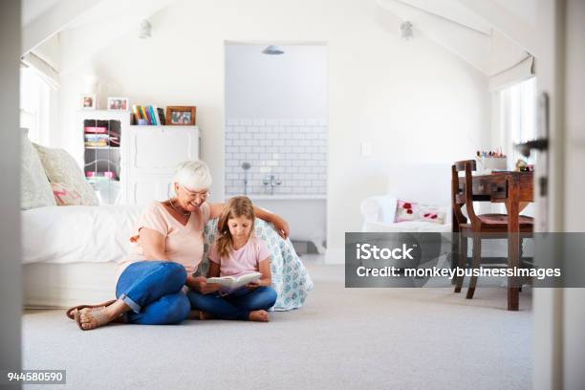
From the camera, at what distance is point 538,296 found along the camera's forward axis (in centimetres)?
133

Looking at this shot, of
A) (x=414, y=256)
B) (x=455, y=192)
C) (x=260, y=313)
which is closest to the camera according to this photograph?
(x=260, y=313)

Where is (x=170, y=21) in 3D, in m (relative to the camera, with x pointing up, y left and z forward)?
(1.67, 1.17, 6.00)

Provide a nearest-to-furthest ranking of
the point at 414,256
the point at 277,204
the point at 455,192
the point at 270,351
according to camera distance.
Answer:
the point at 270,351 → the point at 455,192 → the point at 414,256 → the point at 277,204

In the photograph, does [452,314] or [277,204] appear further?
[277,204]

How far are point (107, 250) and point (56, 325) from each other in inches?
21.8

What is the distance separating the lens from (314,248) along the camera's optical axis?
7.14m

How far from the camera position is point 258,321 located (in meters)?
3.12

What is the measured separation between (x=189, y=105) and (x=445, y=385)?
4521mm

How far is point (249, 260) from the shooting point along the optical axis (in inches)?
125

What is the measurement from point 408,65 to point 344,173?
1.22 m

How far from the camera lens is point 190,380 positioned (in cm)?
205

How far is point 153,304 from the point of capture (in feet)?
9.77

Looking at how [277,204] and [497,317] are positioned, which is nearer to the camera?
[497,317]

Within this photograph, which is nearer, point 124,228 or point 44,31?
point 124,228

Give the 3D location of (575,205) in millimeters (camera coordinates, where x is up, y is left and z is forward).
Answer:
(-22, -563, 1240)

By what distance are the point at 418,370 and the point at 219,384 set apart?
70 cm

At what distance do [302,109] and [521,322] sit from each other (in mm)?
5617

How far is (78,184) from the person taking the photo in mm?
4328

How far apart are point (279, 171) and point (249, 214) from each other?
5.28 metres

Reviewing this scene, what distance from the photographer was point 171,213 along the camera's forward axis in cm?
306

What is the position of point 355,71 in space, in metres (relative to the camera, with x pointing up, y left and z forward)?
(1.20, -0.61, 6.04)

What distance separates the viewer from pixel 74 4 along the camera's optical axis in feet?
15.6
